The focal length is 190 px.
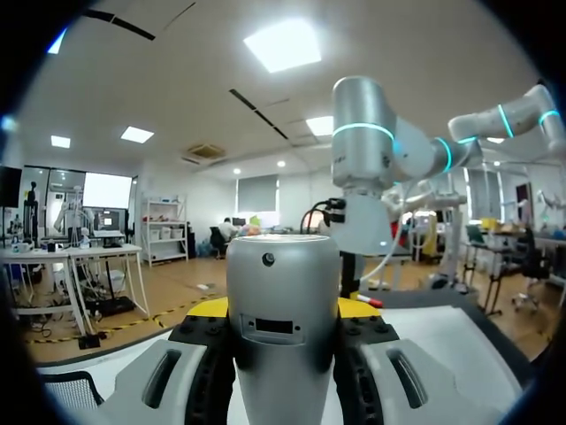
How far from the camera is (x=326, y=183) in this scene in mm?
4737

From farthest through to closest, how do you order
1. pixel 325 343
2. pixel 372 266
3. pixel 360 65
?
pixel 372 266, pixel 360 65, pixel 325 343

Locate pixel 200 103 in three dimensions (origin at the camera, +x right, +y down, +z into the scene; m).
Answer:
(-1.226, -1.628, 2.060)

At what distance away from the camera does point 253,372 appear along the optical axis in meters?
0.065

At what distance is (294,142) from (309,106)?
1.337m

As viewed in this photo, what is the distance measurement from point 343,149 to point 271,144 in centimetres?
383.4

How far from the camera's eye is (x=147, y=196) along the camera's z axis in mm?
3618

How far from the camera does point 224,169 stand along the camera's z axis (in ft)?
15.682

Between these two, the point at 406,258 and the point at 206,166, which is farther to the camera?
the point at 206,166

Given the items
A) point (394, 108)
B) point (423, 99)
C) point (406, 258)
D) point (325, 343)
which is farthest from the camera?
point (394, 108)

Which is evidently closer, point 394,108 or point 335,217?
point 335,217

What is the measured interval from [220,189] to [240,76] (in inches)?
165.65

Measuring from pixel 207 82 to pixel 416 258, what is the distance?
5039 millimetres

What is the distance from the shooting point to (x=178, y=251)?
4.289 metres

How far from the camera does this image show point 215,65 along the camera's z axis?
1.400 m

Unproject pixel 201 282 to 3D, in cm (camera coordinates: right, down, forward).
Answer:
(-140.4, 102.6, 270.1)

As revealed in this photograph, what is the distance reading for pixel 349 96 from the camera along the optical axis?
22.9cm

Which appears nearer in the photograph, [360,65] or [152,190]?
[360,65]

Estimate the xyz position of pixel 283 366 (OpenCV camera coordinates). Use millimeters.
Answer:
(-2, 64, 63)

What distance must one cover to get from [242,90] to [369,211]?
2.458 meters

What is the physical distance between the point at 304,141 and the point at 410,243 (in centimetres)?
305.4

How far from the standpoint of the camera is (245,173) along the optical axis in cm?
516.6

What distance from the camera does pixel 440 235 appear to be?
3062mm
